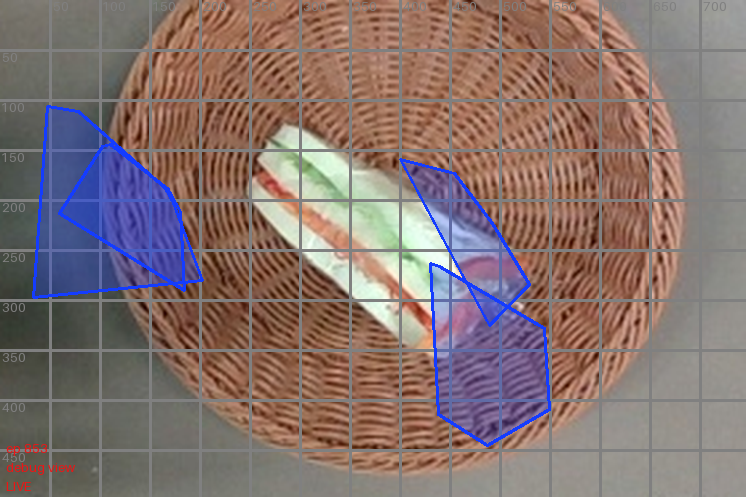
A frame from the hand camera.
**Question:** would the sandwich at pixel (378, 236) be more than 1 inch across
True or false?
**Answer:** True.

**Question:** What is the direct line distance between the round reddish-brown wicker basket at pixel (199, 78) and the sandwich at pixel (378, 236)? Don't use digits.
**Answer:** Five inches.

